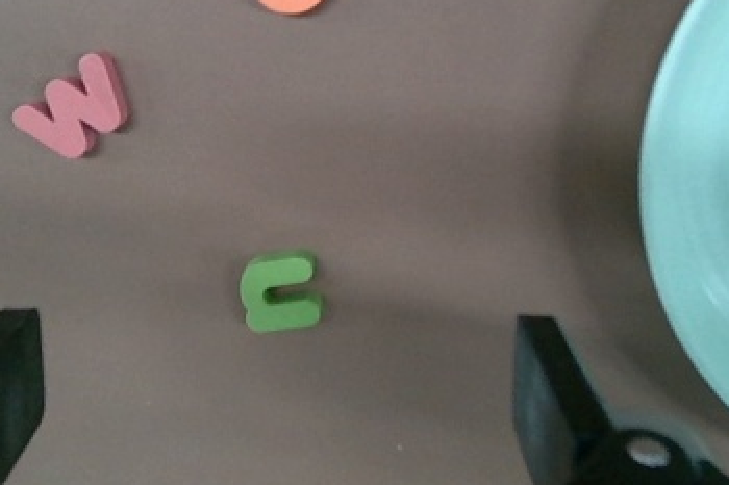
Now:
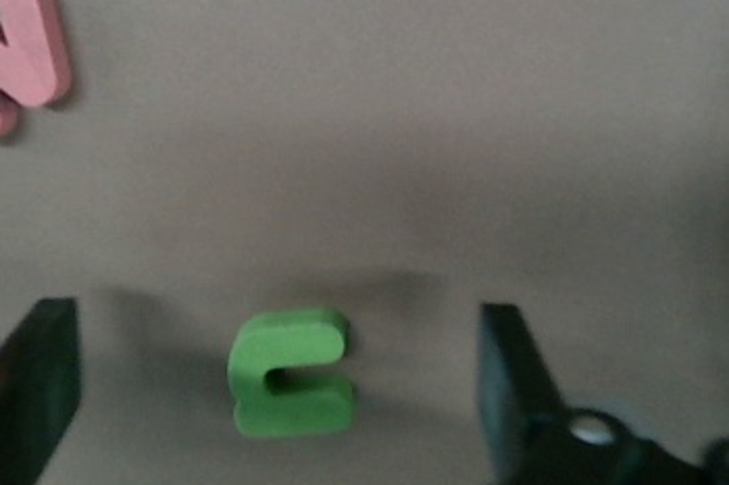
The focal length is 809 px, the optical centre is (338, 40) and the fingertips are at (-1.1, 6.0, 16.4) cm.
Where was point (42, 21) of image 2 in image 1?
[108, 78]
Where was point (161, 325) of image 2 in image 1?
[196, 264]
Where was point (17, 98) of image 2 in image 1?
[96, 128]
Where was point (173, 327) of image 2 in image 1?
[204, 265]
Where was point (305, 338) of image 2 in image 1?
[288, 268]
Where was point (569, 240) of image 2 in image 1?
[453, 191]
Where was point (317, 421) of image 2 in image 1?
[299, 319]
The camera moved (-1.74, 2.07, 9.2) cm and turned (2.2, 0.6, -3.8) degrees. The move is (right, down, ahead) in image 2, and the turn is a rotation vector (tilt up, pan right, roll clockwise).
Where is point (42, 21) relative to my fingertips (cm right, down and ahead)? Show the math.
In image 1: (108, 78)
Lens distortion: small
Corrected for the turn = (108, 78) rotated by (-2.2, -0.6, 3.8) degrees = (95, 94)
Shift in y = 94 - 21 = 73 px
Pixels from centre = 94 - 40 = 54 px
Depth = (focal length · move down - pixels from centre · move ahead) / shift = (809 · 2.07 - 54 · 9.2) / 73 = (1674.63 - 496.8) / 73 = 1177.83 / 73 = 16.1 cm
Right of the camera = (x - centre x) · depth / focal length = (42 - 338) · 16.1 / 809 = -5.9 cm
Down from the camera = (y - centre y) · depth / focal length = (21 - 40) · 16.1 / 809 = -0.4 cm
From the fingertips = (right, down, depth) - fingertips = (-5.9, -0.4, 16.1) - (-1.1, 6.0, 16.4) = (-4.8, -6.4, -0.3) cm
Between the fingers? no
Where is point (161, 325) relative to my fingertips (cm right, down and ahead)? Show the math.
In image 1: (196, 264)
Lens distortion: small
Corrected for the turn = (196, 264) rotated by (-2.2, -0.6, 3.8) degrees = (170, 288)
Shift in y = 288 - 325 = -37 px
Pixels from centre = 288 - 40 = 248 px
Depth = (focal length · move down - pixels from centre · move ahead) / shift = (809 · 2.07 - 248 · 9.2) / (-37) = (1674.63 - 2281.6) / (-37) = -606.97 / (-37) = 16.4 cm
Right of the camera = (x - centre x) · depth / focal length = (161 - 338) · 16.4 / 809 = -3.6 cm
Down from the camera = (y - centre y) · depth / focal length = (325 - 40) · 16.4 / 809 = 5.8 cm
From the fingertips = (right, down, depth) - fingertips = (-3.6, 5.8, 16.4) - (-1.1, 6.0, 16.4) = (-2.5, -0.2, 0.0) cm
Between the fingers? maybe
